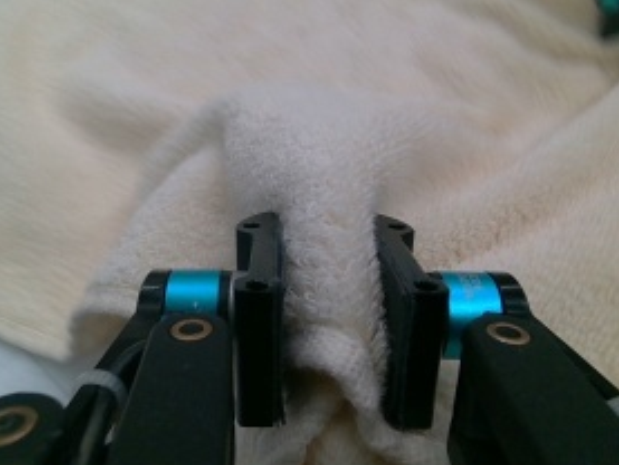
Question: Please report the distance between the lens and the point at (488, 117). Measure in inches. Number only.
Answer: 9.1

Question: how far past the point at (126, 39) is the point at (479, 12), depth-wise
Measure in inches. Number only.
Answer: 2.0

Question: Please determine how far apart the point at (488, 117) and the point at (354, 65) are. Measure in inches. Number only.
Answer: 2.7

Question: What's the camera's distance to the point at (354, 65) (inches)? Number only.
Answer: 9.7

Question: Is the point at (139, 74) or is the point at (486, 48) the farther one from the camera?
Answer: point at (486, 48)

